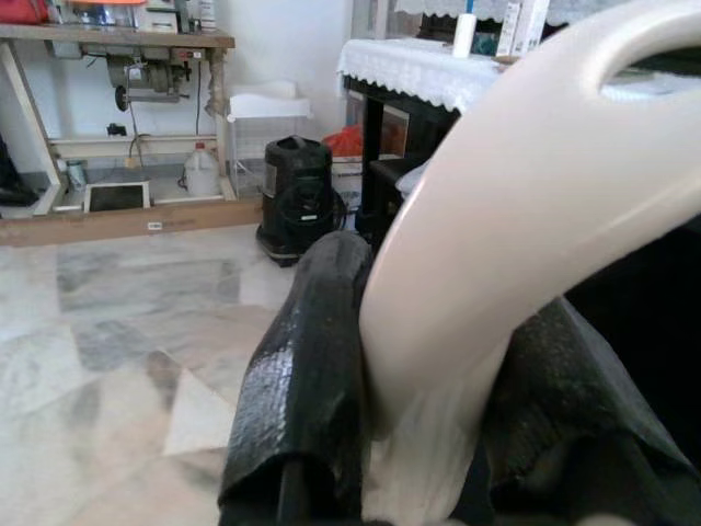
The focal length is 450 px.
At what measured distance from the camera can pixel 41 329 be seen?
114.6 centimetres

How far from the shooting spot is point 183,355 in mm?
1120

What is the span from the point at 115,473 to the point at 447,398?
3.299 feet

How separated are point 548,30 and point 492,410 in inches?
46.25

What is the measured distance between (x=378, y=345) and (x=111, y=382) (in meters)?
1.16

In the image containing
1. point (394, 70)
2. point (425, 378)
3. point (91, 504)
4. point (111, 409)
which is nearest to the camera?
point (425, 378)

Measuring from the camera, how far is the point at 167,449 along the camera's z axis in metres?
0.90

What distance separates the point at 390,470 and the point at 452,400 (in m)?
0.02

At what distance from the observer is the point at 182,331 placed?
1.19m

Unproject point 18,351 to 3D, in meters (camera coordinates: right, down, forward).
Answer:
(-0.832, 0.228, 1.079)

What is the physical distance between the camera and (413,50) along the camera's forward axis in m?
1.15

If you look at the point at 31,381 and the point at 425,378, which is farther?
the point at 31,381

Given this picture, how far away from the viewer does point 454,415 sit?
0.229 ft

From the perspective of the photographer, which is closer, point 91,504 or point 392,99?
point 91,504

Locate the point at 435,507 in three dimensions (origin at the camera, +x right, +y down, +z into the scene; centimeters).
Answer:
(1.4, 4.4, 7.7)

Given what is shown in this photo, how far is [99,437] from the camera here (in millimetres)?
909

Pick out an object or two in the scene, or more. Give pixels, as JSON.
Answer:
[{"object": "dustpan handle", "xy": [527, 208]}]

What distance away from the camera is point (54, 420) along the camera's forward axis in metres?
0.93
